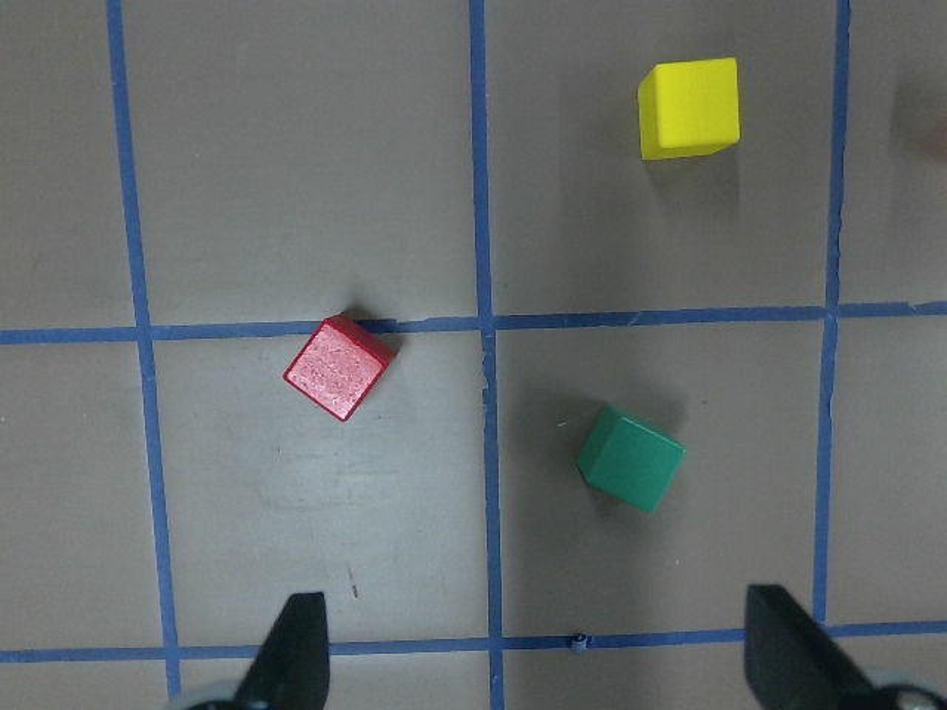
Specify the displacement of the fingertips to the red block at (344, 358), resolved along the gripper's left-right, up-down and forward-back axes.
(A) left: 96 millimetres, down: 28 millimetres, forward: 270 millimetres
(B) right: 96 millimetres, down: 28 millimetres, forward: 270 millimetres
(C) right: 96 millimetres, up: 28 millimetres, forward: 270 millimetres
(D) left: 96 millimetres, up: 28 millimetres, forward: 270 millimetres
D
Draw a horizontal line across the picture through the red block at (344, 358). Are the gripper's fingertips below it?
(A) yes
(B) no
A
